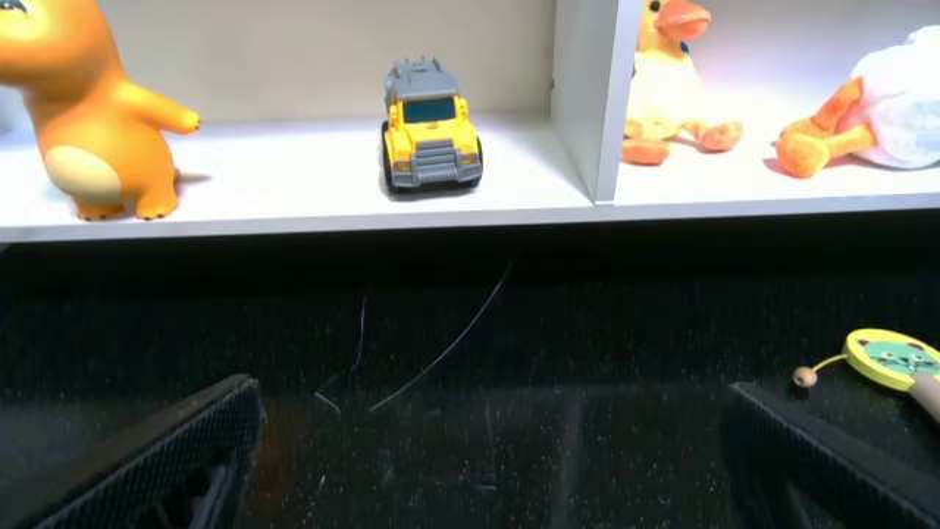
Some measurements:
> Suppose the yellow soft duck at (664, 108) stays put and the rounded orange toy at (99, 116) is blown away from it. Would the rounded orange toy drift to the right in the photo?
no
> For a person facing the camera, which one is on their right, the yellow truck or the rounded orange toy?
the rounded orange toy
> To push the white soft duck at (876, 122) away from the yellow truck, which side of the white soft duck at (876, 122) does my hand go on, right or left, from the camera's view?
left
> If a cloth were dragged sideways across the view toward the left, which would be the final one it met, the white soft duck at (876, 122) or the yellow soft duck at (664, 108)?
the yellow soft duck
